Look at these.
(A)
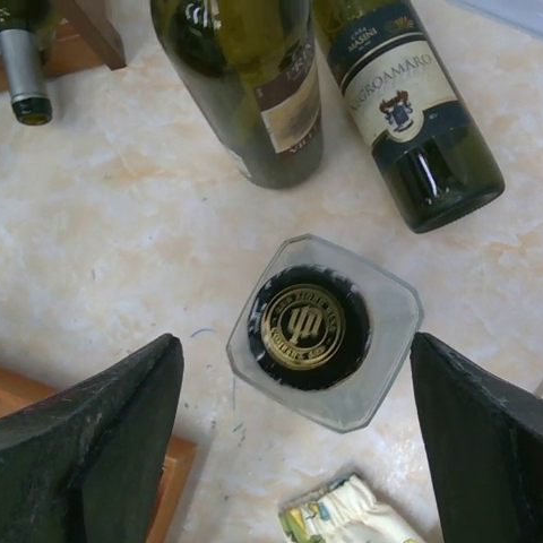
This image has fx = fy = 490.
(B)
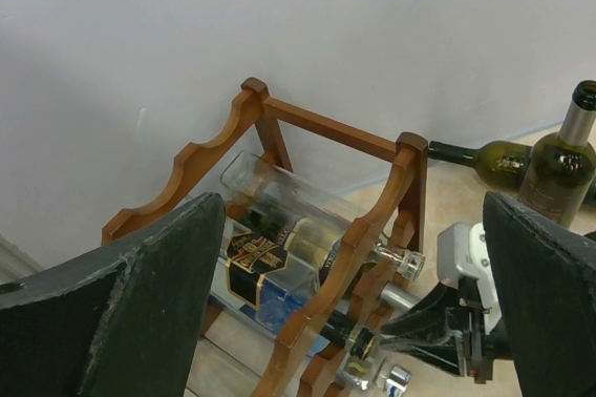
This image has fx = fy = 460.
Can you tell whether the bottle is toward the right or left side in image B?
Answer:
Right.
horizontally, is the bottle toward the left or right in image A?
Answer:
Right.
